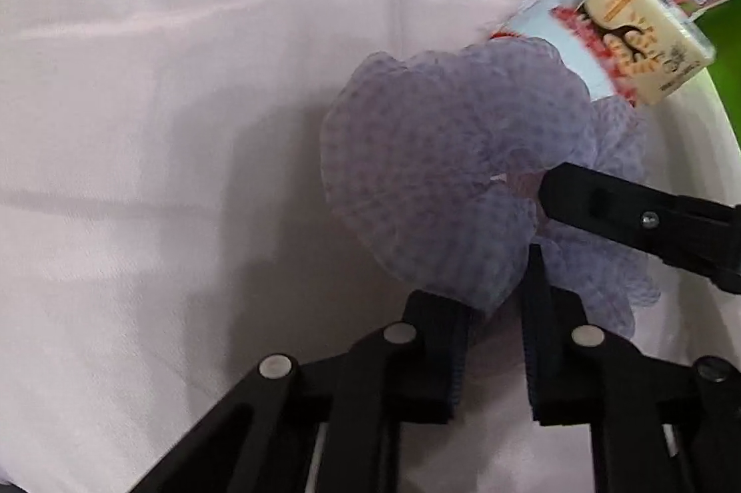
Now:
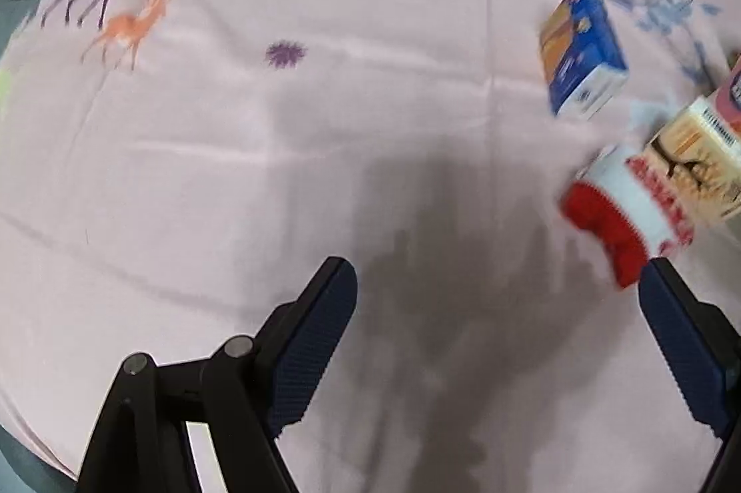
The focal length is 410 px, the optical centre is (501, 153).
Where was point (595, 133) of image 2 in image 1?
[512, 0]
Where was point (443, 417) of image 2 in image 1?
[346, 331]
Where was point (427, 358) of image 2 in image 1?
[318, 248]
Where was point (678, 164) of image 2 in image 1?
[609, 32]
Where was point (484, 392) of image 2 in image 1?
[398, 292]
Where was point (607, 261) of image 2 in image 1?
hidden
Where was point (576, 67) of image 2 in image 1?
out of view
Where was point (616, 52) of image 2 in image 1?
out of view
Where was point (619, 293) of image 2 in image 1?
hidden
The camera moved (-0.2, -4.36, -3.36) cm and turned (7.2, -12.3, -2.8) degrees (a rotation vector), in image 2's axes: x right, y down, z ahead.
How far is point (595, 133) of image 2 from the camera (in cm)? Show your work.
Match in image 1: (512, 0)
Lens distortion: too large to triangulate
Depth ≈ 25.3 cm
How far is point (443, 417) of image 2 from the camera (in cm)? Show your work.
Match in image 1: (346, 331)
Lens distortion: too large to triangulate
Depth ≈ 14.3 cm
